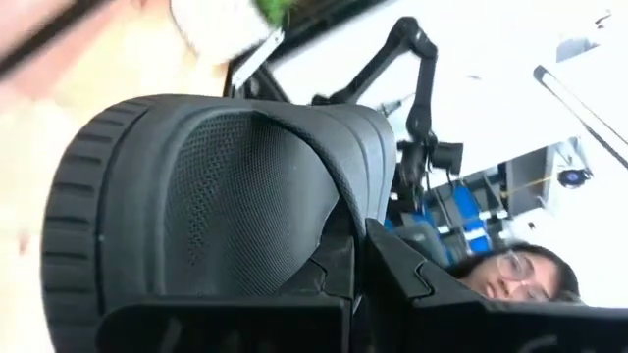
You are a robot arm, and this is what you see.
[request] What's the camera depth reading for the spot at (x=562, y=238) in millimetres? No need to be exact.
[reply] It's about 2879 millimetres away.
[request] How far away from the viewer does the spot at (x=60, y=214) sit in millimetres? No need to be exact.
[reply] That's 74 millimetres.
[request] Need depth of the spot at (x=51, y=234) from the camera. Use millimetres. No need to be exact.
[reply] Looks like 73 millimetres.
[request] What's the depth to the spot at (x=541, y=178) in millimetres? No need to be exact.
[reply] Depth: 2891 millimetres.
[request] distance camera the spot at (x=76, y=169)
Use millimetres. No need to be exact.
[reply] That's 77 millimetres.
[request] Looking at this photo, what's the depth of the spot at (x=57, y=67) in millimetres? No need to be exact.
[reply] About 293 millimetres from the camera.
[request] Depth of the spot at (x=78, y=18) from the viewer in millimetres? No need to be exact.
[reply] About 340 millimetres.
